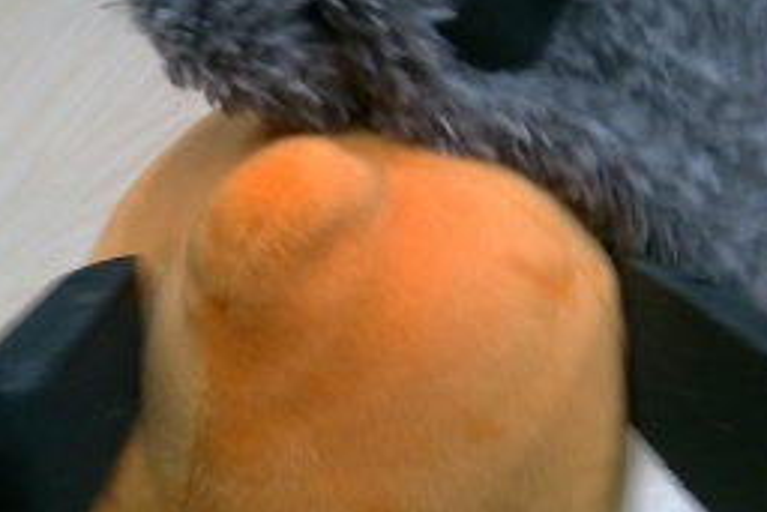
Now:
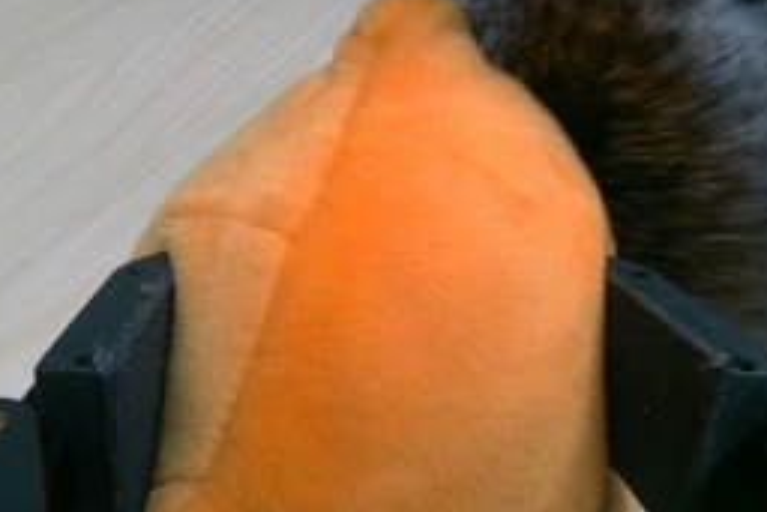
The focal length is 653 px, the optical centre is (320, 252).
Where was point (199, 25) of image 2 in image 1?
[91, 20]
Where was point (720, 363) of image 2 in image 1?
on the gripper
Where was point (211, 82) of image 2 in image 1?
[105, 77]
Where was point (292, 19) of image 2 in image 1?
out of view
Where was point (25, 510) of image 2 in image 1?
on the gripper
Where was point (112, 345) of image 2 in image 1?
on the gripper
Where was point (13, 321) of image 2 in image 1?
out of view
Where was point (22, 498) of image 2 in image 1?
on the gripper
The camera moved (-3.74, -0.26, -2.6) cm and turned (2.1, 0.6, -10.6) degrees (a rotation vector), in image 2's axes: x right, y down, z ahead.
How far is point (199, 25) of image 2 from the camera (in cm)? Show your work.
Match in image 1: (91, 20)
Lens distortion: small
With the camera's turn undone = (91, 20) rotated by (-2.1, -0.6, 10.6) degrees = (130, 8)
Parallax in x = 130 - 199 = -69 px
Pixels from centre = 130 - 320 = -190 px
Depth = (focal length · move right - pixels from centre · move ahead) / parallax = (653 · (-3.74) - (-190) · (-2.6)) / (-69) = (-2442.22 - 494) / (-69) = -2936.22 / (-69) = 42.6 cm
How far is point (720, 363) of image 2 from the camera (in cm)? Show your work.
Match in image 1: it moves with the camera, so can't triangulate
Estimated depth ≈ 6.8 cm
